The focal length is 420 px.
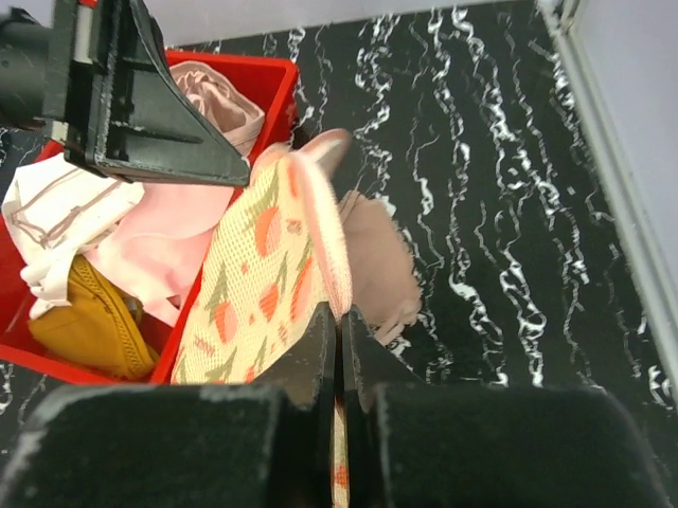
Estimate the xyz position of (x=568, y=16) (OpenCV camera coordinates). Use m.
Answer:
(0.345, -0.372, 0.629)

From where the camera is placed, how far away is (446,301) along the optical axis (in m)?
0.454

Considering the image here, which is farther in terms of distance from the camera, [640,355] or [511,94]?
[511,94]

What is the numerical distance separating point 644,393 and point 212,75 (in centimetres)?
60.3

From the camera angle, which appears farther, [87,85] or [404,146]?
[404,146]

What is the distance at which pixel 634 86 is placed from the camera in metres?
0.508

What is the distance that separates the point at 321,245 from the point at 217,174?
0.458 ft

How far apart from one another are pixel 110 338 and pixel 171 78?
32.2 centimetres

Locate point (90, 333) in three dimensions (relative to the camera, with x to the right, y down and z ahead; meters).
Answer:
(-0.284, 0.085, 0.463)

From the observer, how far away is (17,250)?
0.498 meters

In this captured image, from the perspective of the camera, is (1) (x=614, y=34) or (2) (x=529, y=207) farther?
(1) (x=614, y=34)

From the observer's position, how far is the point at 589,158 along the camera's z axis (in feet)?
1.649

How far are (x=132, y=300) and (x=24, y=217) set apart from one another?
17.4 centimetres

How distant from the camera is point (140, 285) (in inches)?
17.15

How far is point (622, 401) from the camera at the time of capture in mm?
391

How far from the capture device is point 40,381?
1.567 feet

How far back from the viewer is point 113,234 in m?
0.432

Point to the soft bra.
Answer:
(376, 259)
